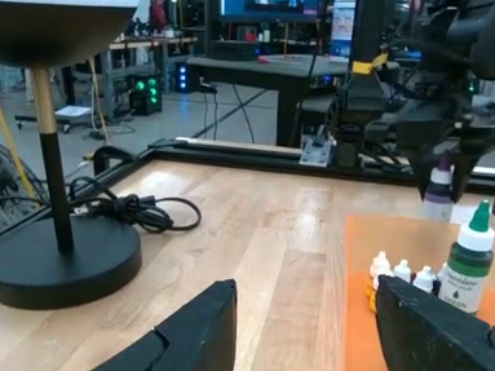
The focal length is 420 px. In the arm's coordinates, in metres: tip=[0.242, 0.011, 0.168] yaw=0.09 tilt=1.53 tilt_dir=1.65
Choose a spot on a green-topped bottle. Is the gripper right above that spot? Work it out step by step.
Green-topped bottle: at (469, 259)
Where the gripper would land: below the image
Offset right in the image ≈ 0.151 m
Offset up in the image ≈ 0.186 m
Image right, in the arm's axes = (cos(yaw), sin(yaw)) = (cos(0.09), sin(0.09)) = (0.996, 0.090)
Image up, in the arm's axes = (-sin(yaw), cos(yaw)) = (-0.090, 0.996)
Move = offset right × image right + offset up × image up = 0.151 × (0.996, 0.090) + 0.186 × (-0.090, 0.996) = (0.134, 0.199) m
Goal = tip + move = (0.242, 0.011) + (0.134, 0.199) = (0.376, 0.210) m
Length of the move = √(0.134² + 0.199²) = 0.240 m
Lined up (within 0.02 m)? 0.240 ≥ 0.02, so no
